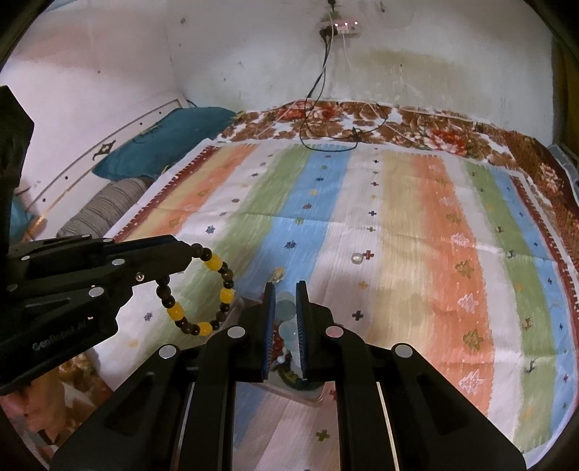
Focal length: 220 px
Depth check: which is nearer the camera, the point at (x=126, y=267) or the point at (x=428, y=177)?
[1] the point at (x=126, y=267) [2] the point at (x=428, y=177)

1

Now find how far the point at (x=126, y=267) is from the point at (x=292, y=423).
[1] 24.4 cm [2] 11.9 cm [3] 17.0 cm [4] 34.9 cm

1

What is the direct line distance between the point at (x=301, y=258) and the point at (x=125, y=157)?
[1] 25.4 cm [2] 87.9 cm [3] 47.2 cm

2

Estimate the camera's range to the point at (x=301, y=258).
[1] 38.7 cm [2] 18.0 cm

1

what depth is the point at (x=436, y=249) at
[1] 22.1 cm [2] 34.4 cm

2

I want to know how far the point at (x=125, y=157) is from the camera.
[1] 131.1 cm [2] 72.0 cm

2

